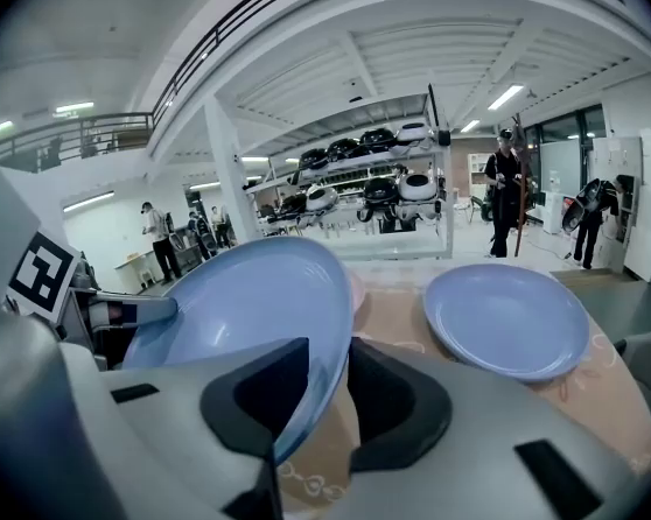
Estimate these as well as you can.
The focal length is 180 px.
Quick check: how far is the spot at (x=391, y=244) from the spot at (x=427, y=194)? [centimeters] 58.4 centimeters.
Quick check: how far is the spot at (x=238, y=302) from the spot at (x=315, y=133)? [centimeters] 194.3 centimeters.
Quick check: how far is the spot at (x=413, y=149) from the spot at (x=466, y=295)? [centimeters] 115.4 centimeters.
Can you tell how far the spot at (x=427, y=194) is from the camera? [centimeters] 113.5 centimeters.
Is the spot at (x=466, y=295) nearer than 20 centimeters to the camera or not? Nope.
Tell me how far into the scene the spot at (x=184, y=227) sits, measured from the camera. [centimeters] 413.4 centimeters.
